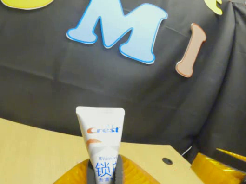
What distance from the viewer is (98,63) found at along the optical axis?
2.028 ft

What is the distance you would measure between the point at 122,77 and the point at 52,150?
17.77 inches

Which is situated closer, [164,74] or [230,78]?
[164,74]

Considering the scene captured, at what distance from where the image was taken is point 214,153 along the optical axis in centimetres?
77.3

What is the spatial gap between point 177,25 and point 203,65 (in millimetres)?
315

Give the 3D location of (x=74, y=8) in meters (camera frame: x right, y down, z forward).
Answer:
(-0.193, -0.408, 0.515)

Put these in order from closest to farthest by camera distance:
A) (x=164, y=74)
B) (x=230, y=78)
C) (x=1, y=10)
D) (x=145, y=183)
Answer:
(x=145, y=183), (x=1, y=10), (x=164, y=74), (x=230, y=78)

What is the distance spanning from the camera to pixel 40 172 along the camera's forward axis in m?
0.29

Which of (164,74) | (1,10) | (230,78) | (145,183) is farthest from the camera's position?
(230,78)

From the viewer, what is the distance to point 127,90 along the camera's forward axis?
0.70 metres

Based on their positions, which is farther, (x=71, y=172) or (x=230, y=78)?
(x=230, y=78)

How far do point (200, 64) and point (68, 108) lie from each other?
0.79 m

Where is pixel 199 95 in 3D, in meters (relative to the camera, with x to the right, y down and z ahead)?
(0.497, 0.020, 0.871)

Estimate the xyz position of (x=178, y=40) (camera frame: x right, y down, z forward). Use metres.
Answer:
(0.301, -0.312, 0.712)

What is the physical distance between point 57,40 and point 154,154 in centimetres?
72.7

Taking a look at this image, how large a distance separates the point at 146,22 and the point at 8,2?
0.66 m

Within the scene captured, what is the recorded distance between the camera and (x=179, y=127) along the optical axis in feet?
2.94

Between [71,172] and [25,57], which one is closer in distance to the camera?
[71,172]

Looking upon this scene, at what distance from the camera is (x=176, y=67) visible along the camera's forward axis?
0.75 m

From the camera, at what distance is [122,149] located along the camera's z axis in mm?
598

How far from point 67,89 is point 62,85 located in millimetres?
31

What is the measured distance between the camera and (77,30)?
551 millimetres

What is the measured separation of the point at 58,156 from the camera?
1.320ft
